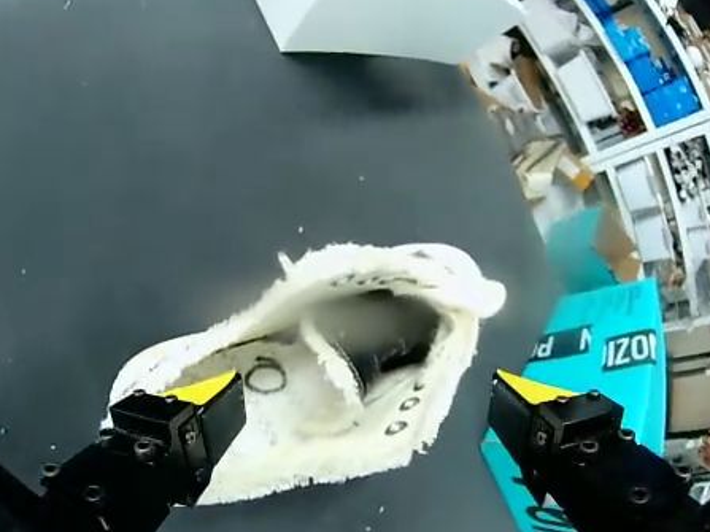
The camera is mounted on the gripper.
**Question:** Can you tell if point (440, 270) is closer to the camera than point (466, 24)? Answer in JSON.
**Answer:** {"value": true}

**Question:** Along the viewing direction, how far away is point (197, 491) (cm)? Answer in JSON.
**Answer:** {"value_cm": 6.6}

**Question:** I'd like the distance from the camera to point (388, 286). Answer in cm. Answer in JSON.
**Answer:** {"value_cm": 16.0}

**Question:** In this picture, how far from the camera is point (550, 362) (cm)? Answer in JSON.
**Answer:** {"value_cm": 32.3}

**Question:** what is distance of point (456, 138) to the camera
Answer in cm. Answer in JSON.
**Answer:** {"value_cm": 36.0}

